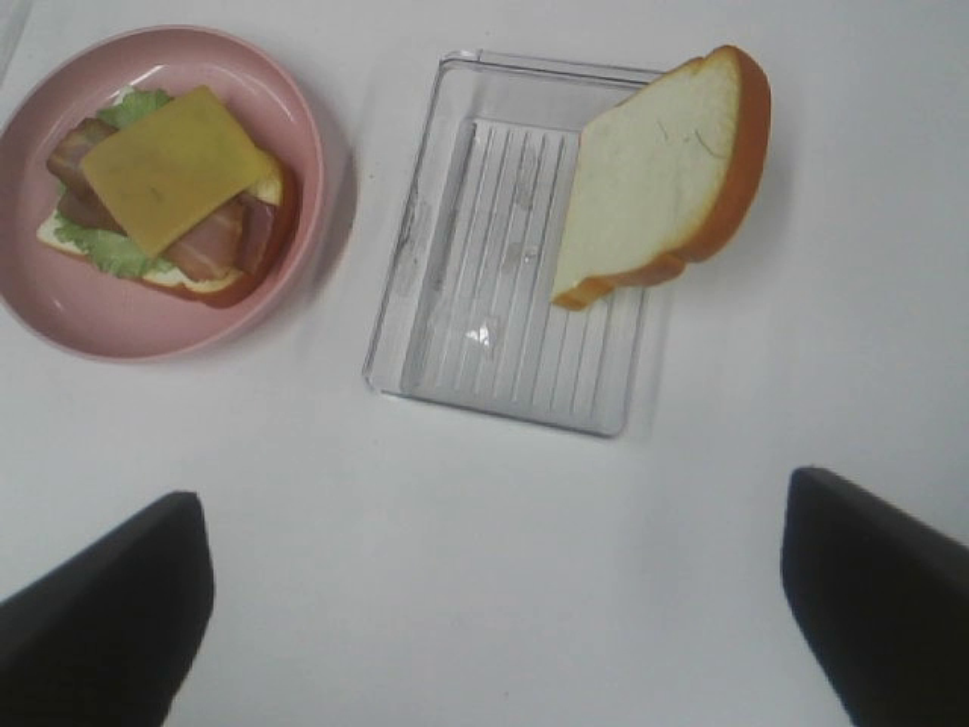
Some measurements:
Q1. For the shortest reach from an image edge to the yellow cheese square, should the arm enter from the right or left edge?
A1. Left.

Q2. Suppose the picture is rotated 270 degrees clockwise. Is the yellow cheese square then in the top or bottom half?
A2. Bottom.

